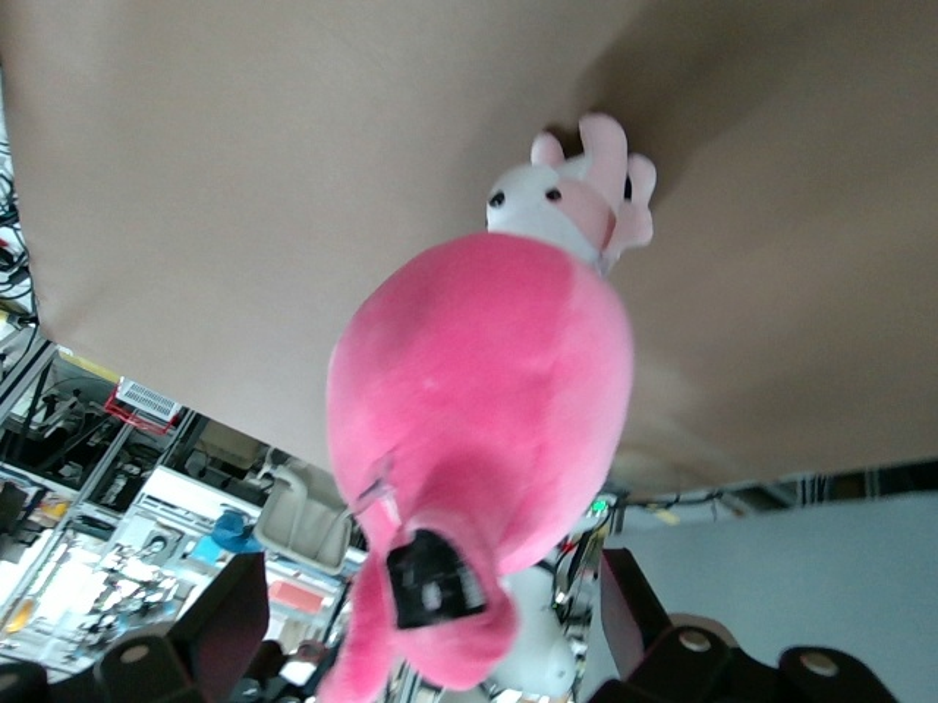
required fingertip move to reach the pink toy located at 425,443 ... Left: 1.0 centimeters, up: 0.8 centimeters, forward: 9.7 centimeters.
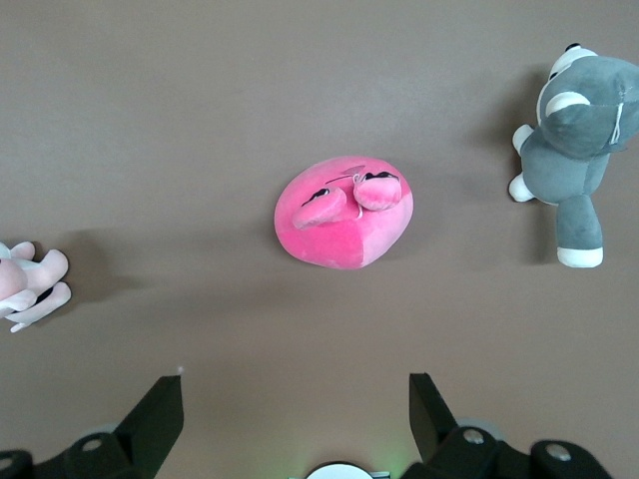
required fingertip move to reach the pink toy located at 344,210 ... Right: 3.9 centimeters, up: 6.3 centimeters, forward: 28.2 centimeters.
